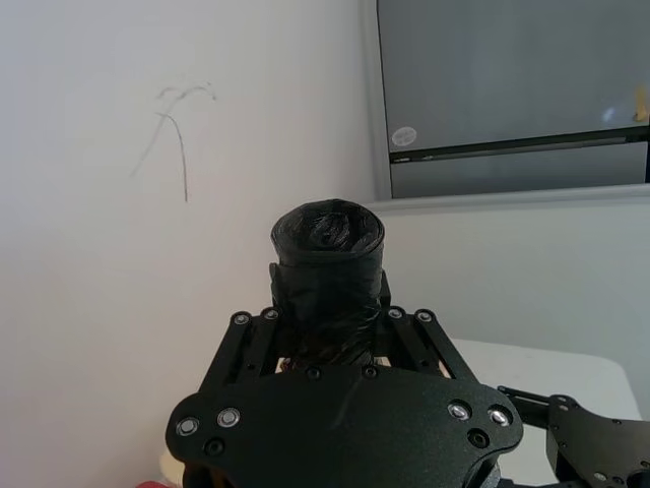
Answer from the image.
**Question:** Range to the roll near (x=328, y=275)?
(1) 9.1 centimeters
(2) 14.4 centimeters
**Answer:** 2

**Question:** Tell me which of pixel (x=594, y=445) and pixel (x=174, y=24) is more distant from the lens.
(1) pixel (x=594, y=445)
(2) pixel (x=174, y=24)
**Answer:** 2

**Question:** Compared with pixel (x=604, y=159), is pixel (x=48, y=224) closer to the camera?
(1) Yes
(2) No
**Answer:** 1

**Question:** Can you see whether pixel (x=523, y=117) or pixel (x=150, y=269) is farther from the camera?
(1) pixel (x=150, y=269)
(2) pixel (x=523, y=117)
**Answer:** 2

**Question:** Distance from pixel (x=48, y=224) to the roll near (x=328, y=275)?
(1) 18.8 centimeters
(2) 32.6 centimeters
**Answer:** 2

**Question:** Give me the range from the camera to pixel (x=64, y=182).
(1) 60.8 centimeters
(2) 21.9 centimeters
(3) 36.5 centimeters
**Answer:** 3

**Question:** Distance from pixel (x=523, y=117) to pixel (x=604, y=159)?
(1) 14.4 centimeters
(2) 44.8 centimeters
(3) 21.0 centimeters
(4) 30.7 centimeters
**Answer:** 3

